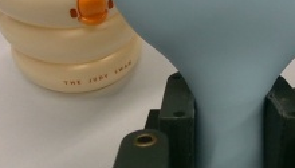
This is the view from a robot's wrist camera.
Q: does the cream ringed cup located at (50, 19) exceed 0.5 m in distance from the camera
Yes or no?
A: no
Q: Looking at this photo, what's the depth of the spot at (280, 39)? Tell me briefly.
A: Close to 0.071 m.
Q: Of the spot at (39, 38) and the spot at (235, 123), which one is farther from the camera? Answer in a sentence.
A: It would be the spot at (39, 38).
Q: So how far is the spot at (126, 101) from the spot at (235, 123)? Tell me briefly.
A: 0.169 m or so.
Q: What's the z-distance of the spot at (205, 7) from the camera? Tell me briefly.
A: 0.069 m from the camera.
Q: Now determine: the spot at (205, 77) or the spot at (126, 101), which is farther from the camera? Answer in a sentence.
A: The spot at (126, 101) is further away.
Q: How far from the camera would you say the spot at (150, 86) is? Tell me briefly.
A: Approximately 0.256 m.
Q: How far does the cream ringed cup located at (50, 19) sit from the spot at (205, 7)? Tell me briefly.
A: Just about 0.138 m.
